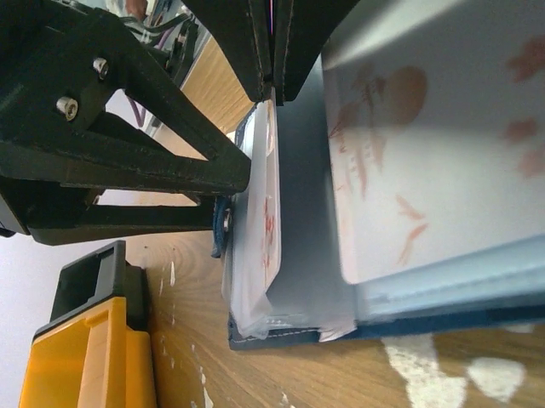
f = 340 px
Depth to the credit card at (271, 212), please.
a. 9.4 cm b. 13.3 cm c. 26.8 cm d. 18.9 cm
a
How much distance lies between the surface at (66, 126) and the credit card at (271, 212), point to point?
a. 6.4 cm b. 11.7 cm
a
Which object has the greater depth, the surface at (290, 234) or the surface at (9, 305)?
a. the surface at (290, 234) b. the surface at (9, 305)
b
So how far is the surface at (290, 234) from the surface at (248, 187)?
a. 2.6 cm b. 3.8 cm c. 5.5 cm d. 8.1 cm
b
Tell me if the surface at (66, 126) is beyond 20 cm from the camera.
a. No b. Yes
a
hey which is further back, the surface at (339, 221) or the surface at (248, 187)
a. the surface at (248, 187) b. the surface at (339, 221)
a
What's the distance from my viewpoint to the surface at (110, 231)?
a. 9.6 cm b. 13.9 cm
b
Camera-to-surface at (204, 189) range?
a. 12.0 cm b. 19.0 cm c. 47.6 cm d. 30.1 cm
a
